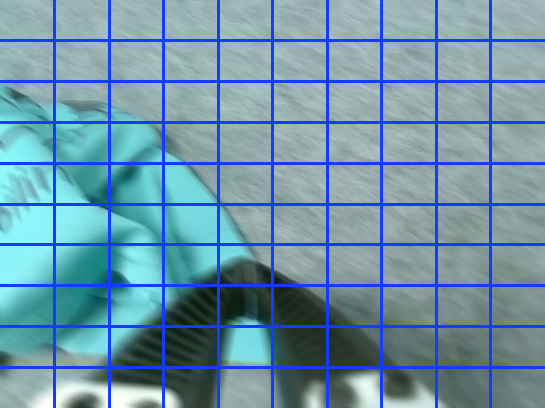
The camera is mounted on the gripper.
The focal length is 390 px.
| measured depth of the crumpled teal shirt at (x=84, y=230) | 161 mm |
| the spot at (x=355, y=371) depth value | 83 mm |
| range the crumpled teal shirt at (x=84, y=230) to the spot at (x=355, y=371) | 124 mm |
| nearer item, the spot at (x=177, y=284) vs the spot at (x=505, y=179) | the spot at (x=177, y=284) |
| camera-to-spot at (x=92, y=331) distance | 178 mm |
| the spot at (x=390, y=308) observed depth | 194 mm |
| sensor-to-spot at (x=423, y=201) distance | 214 mm |
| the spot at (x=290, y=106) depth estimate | 235 mm |
